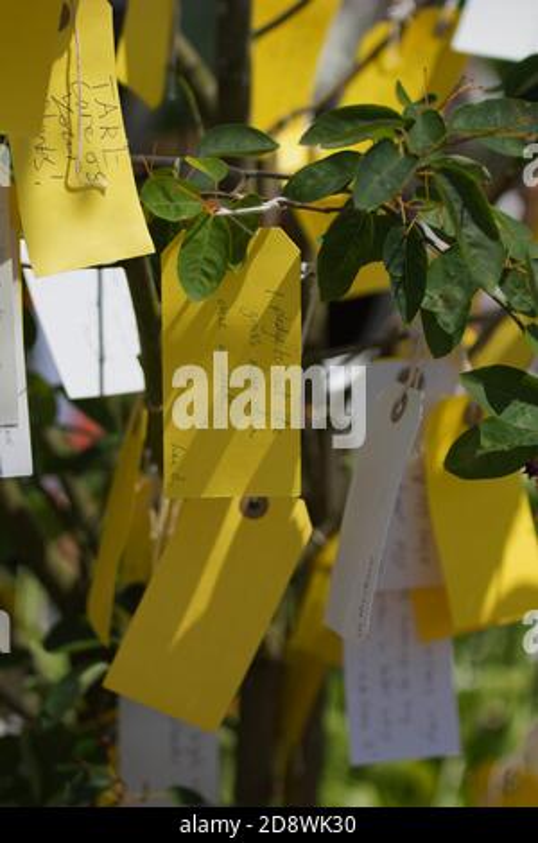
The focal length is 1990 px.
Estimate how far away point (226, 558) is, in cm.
94.5
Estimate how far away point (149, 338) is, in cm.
94.0
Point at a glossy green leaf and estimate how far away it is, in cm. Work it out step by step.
Pixel: (350, 126)
Opposite edges: (302, 137), (400, 117)
Size in pixels = sqrt((400 - 302)^2 + (137 - 117)^2) = 100 px
True size: about 4.1 cm
Distance = focal length * true size / size in pixels = 1990 * 4.1 / 100 = 81.6 cm
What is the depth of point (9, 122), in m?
0.832
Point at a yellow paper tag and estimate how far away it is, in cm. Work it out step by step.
Pixel: (246, 343)
Opposite edges: (221, 494), (260, 232)
Size in pixels = sqrt((260 - 221)^2 + (494 - 232)^2) = 265 px
True size: about 11.5 cm
Distance = focal length * true size / size in pixels = 1990 * 11.5 / 265 = 86.4 cm
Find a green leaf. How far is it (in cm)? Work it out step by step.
Pixel: (472, 226)
Opposite edges: (451, 169), (495, 286)
Size in pixels = sqrt((495 - 451)^2 + (286 - 169)^2) = 125 px
True size: about 5.0 cm
Distance = focal length * true size / size in pixels = 1990 * 5.0 / 125 = 79.6 cm
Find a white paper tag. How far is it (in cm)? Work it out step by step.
Pixel: (372, 510)
Opposite edges: (341, 635), (400, 384)
Size in pixels = sqrt((400 - 341)^2 + (635 - 384)^2) = 258 px
True size: about 11.9 cm
Distance = focal length * true size / size in pixels = 1990 * 11.9 / 258 = 91.8 cm
